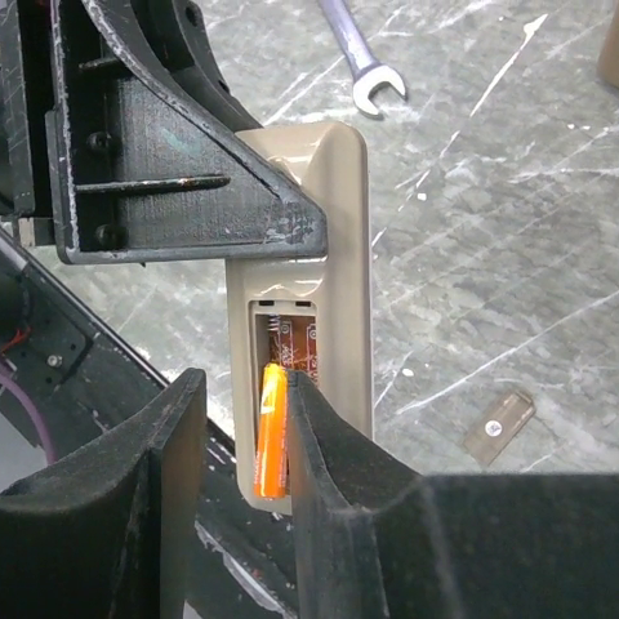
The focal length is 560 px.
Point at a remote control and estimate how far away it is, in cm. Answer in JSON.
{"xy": [339, 246], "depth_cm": 17.1}
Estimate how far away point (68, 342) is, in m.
0.524
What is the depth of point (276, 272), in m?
0.178
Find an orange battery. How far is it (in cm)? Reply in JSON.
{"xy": [271, 432], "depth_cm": 17.9}
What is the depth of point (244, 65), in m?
0.524
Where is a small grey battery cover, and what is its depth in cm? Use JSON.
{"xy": [498, 427], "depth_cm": 41.0}
